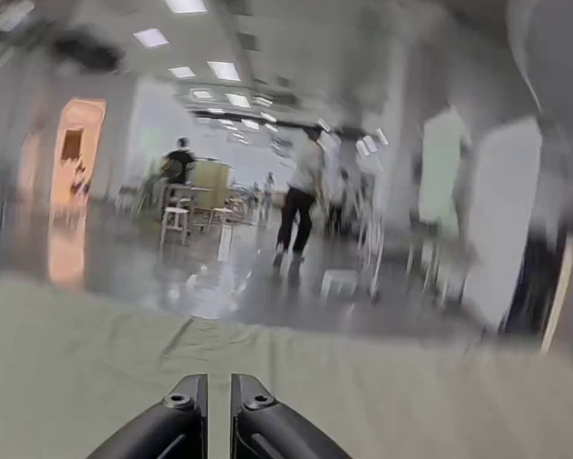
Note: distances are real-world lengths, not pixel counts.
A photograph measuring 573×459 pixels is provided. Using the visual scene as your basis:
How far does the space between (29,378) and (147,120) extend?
608.7 cm

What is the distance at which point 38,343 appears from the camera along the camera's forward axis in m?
0.592

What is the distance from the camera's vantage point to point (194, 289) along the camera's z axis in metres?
2.749

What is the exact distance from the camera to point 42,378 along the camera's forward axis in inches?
19.14

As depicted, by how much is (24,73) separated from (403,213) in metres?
7.461

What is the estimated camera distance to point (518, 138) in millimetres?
2623

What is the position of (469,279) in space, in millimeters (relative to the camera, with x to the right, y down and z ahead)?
(1873, 492, 3244)

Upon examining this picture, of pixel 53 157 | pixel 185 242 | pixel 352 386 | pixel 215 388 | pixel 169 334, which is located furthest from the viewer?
pixel 53 157

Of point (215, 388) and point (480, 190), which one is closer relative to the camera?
point (215, 388)

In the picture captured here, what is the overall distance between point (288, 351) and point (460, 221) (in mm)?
3524

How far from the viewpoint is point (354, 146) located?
622.0 centimetres

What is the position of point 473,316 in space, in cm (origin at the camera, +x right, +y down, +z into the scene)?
(180.4, 80.3, 298.1)

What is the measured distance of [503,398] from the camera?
2.224 feet

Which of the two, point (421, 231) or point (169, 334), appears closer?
point (169, 334)

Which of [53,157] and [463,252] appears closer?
[463,252]

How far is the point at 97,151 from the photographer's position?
5.491 metres

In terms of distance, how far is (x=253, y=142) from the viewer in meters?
6.149

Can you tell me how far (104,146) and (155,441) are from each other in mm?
6497

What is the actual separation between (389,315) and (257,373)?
7.672 ft

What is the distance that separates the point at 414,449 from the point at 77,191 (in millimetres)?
6451

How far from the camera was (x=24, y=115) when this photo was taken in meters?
5.005

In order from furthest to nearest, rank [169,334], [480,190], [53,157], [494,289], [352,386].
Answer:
[53,157], [480,190], [494,289], [169,334], [352,386]

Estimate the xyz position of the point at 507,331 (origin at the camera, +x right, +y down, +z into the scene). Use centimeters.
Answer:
(189.4, 83.4, 251.8)
